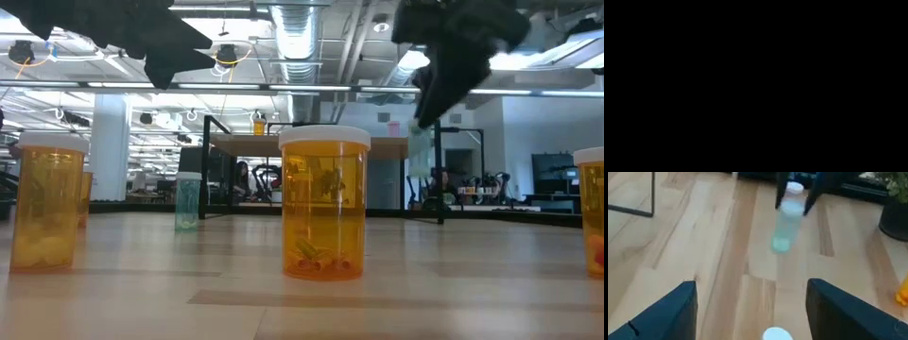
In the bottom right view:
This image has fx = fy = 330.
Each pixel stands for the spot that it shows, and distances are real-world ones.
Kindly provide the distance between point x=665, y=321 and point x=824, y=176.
0.308 m.
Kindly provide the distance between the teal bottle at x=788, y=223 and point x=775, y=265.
0.082 m.
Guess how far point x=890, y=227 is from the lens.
0.598 m.
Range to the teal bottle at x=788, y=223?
0.415 m.
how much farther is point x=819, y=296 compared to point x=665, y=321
0.022 m.
